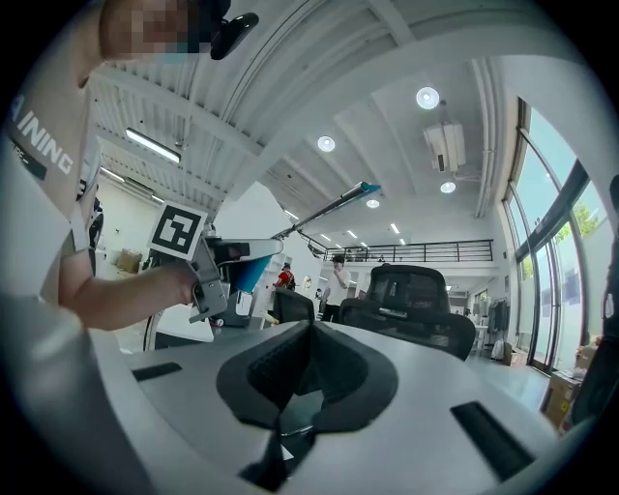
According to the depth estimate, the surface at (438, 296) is 0.38 meters from the camera.
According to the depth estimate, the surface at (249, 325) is 2.49 meters from the camera.
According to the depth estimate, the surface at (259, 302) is 3.52 meters from the camera.
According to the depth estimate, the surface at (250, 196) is 3.51 meters from the camera.
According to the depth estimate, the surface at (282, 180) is 5.98 meters from the camera.
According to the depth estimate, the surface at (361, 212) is 6.65 meters from the camera.
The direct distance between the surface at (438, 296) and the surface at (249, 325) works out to 2.98 meters.
